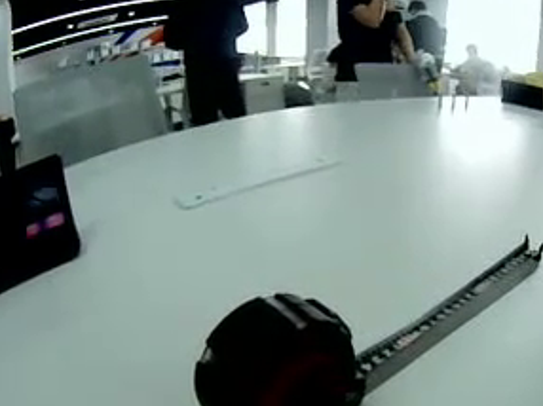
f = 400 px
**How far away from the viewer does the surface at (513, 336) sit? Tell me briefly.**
About 10.1 in from the camera.

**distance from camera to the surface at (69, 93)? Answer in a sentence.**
The camera is 43.5 in from the surface at (69, 93).

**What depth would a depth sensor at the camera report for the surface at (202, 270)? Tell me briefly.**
Roughly 16.0 in.

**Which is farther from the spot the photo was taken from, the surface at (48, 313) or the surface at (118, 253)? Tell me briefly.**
The surface at (118, 253).

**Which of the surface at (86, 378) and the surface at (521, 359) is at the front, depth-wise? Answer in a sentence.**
Pretty sure it's the surface at (521, 359).

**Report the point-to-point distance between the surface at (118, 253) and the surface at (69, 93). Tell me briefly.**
Best guess: 34.4 in.

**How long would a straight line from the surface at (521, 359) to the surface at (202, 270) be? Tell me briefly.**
Looks like 12.1 in.

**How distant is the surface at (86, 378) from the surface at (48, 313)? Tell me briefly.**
Approximately 5.2 in.

